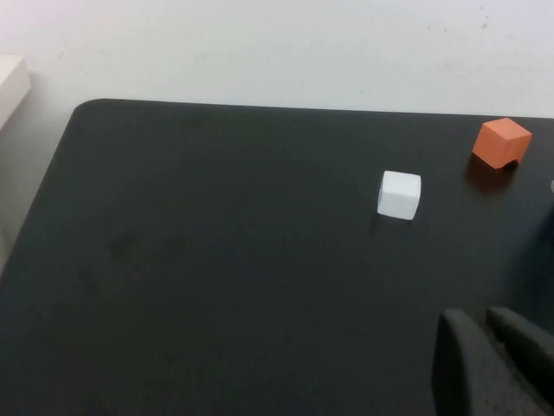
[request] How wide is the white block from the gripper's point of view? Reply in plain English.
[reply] The breadth of the white block is about 0.035 m.
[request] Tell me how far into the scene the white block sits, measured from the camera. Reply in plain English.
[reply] Looking through the camera, the white block is about 0.463 m away.
